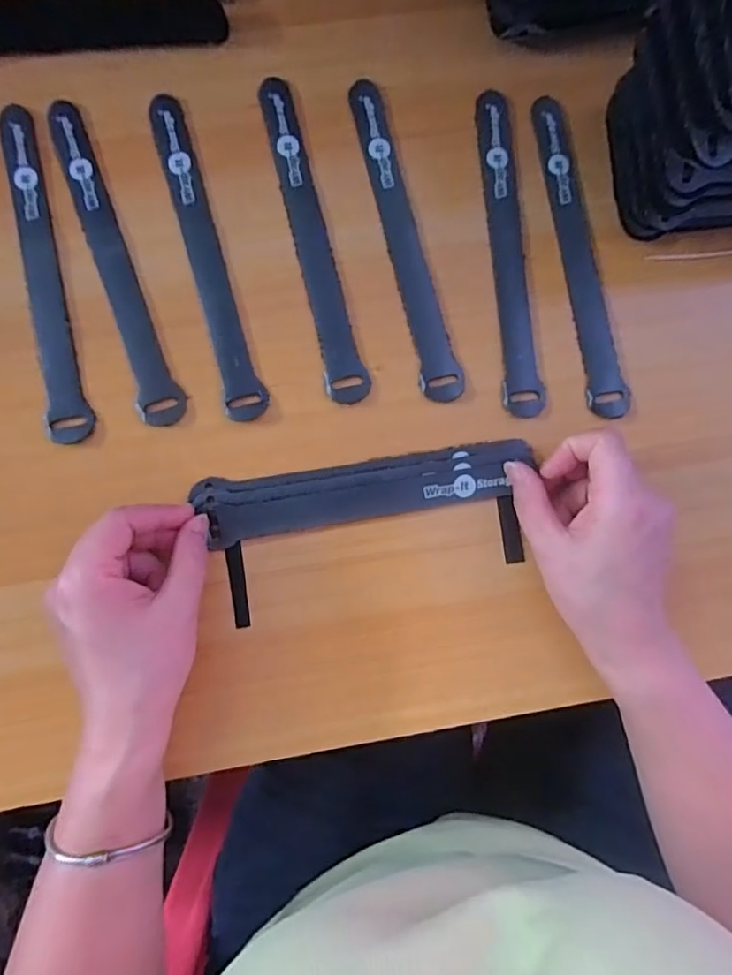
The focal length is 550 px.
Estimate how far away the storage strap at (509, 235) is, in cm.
34.2
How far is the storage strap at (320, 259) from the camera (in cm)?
33.6
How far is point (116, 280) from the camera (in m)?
0.329
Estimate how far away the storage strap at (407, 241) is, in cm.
33.9
